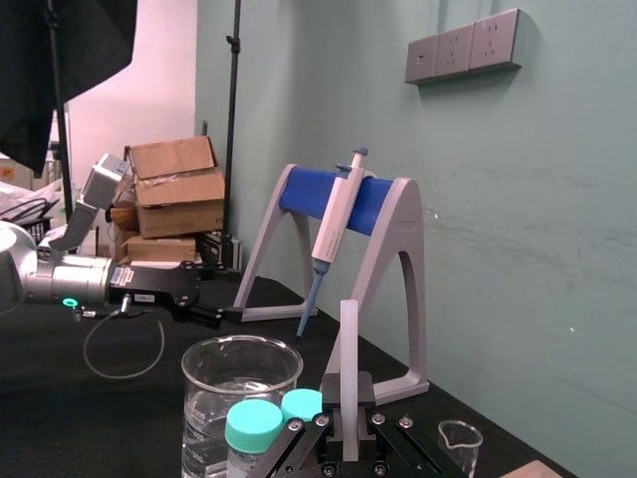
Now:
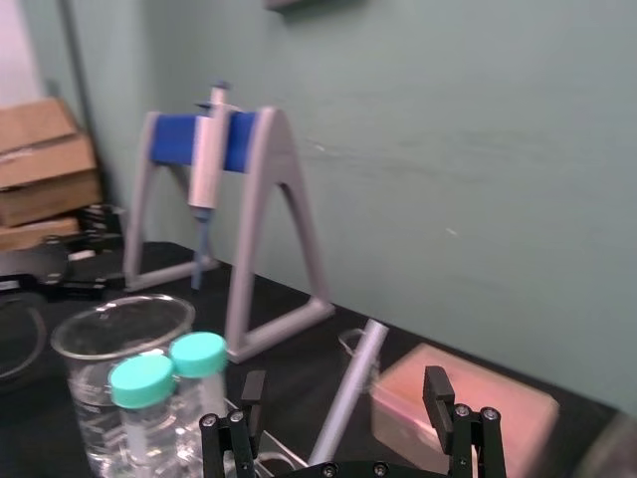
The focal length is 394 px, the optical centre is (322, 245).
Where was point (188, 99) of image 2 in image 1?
[319, 153]
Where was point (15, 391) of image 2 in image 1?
[131, 393]
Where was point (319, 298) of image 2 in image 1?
[417, 372]
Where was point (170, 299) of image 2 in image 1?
[284, 346]
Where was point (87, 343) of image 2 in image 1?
[205, 370]
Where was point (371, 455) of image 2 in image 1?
out of view
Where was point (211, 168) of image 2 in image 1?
[336, 225]
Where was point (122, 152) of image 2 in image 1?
[248, 190]
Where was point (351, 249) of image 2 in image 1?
[452, 324]
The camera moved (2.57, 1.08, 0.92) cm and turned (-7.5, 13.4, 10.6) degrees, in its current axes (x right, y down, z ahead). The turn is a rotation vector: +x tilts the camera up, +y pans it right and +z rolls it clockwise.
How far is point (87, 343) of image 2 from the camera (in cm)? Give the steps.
In image 1: (205, 370)
Lens distortion: small
With the camera's turn undone = (205, 370) rotated by (7.5, -13.4, -10.6) degrees = (125, 353)
Shift in x = 125 - 87 = 38 px
Pixels from centre = 125 - 322 = -197 px
Depth = (focal length · move right - pixels from centre · move ahead) / shift = (394 · 2.57 - (-197) · 0.92) / 38 = (1012.58 - (-181.24)) / 38 = 1193.82 / 38 = 31.4 cm
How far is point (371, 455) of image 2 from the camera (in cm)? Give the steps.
In image 1: out of view, so can't triangulate
Estimated depth ≈ 31.8 cm
